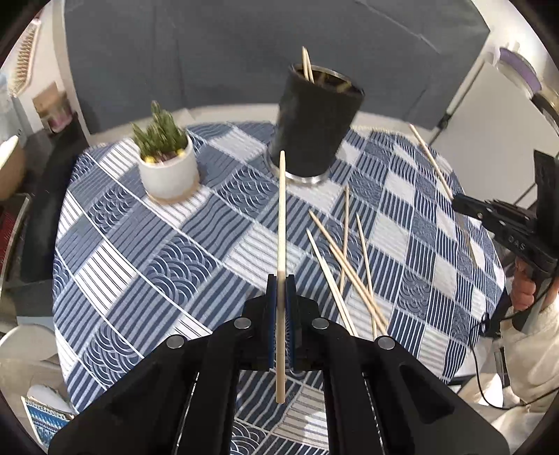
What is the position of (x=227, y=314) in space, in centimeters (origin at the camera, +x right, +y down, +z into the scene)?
(-5.5, 9.3, 21.4)

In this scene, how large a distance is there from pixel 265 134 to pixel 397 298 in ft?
1.190

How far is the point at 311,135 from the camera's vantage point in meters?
0.259

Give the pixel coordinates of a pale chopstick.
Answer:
(281, 217)

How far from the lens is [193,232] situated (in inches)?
9.99

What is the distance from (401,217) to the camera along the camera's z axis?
14.03 inches

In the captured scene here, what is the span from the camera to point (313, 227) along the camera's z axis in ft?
0.976

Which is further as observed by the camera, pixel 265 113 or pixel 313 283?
pixel 265 113

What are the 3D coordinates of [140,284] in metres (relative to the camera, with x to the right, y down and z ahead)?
(-0.158, 0.065, 0.205)

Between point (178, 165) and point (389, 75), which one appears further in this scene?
point (389, 75)

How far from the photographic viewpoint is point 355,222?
1.053 ft

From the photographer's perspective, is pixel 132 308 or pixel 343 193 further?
pixel 343 193

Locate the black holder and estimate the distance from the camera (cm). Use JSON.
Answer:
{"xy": [314, 123], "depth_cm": 24.2}

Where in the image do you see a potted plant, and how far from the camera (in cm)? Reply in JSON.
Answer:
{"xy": [164, 158], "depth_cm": 21.7}

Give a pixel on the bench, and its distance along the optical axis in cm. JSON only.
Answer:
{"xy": [147, 245], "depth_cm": 23.0}

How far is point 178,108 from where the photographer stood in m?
0.367

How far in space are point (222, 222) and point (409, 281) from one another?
29.4cm

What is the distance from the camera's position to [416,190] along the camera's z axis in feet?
1.355

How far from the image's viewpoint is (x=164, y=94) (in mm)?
324

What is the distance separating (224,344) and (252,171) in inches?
11.35

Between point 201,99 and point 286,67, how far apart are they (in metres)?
0.193
